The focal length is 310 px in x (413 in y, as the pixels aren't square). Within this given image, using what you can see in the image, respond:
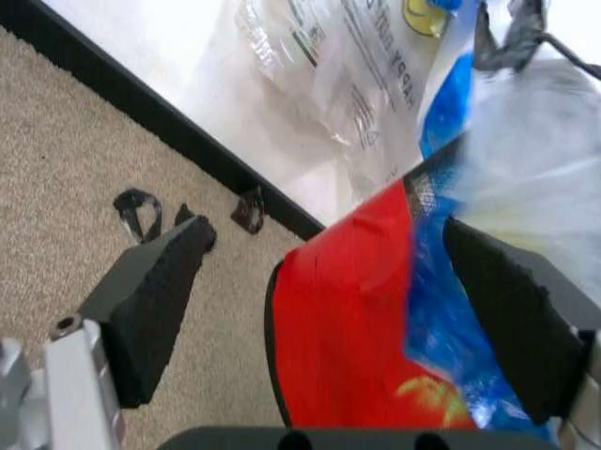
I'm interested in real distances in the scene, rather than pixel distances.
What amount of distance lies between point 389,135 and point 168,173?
31.6 centimetres

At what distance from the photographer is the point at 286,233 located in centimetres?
61.8

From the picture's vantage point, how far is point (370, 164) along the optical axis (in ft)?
1.365

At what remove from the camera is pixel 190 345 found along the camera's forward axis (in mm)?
375

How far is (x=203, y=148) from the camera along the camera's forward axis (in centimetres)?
47.7

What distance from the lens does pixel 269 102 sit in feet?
1.488

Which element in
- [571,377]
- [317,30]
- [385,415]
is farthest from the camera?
[317,30]

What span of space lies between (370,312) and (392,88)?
0.287 m

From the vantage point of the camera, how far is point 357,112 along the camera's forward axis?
1.438 feet

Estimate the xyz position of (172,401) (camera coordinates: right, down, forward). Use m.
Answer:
(-0.140, 0.144, 0.334)

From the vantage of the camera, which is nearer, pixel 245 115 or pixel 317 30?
pixel 317 30

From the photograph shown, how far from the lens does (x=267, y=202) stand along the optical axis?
0.569 m

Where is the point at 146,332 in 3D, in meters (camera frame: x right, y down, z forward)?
(-0.042, 0.022, 0.083)

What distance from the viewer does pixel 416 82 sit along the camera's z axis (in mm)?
386

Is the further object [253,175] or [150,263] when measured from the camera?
[253,175]

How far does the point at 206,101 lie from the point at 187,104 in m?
0.027

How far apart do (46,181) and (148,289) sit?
32.9 centimetres

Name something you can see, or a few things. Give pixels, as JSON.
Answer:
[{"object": "bag", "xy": [441, 318]}]
